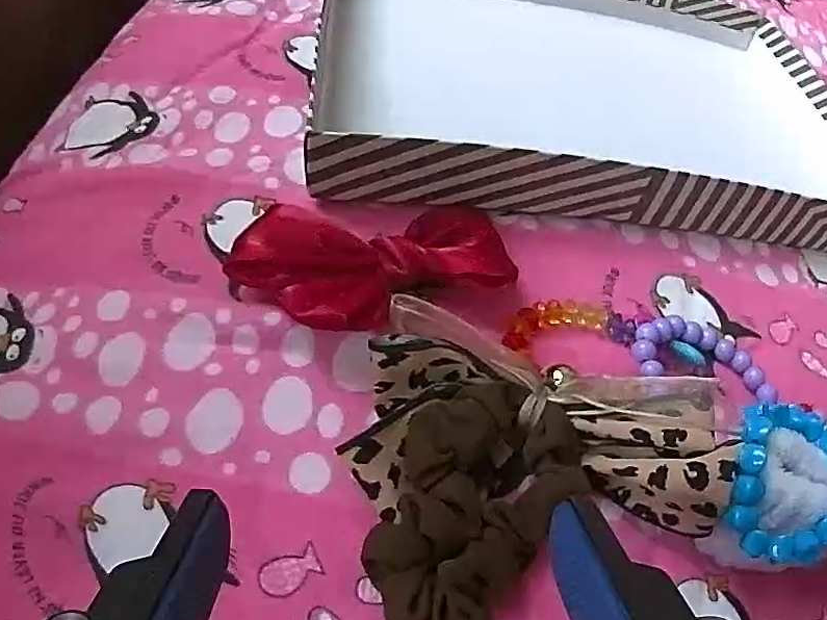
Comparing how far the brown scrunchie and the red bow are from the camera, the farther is the red bow.
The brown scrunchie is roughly 5.0 centimetres across.
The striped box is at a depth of 25.3 centimetres.
